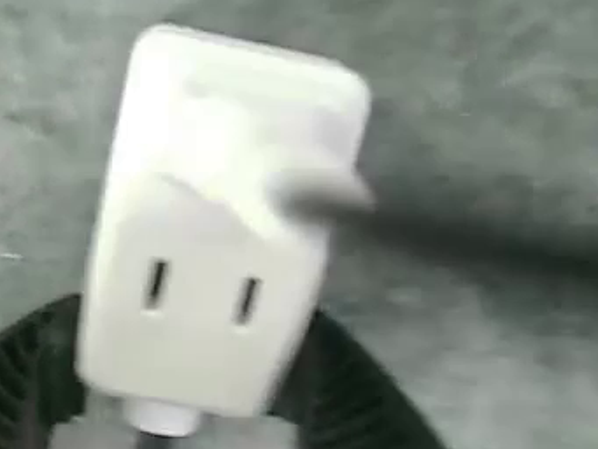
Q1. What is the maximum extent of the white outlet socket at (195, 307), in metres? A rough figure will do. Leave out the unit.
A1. 0.05

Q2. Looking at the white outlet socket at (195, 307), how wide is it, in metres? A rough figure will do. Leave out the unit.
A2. 0.03

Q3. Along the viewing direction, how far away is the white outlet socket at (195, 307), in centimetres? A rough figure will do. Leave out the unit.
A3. 10

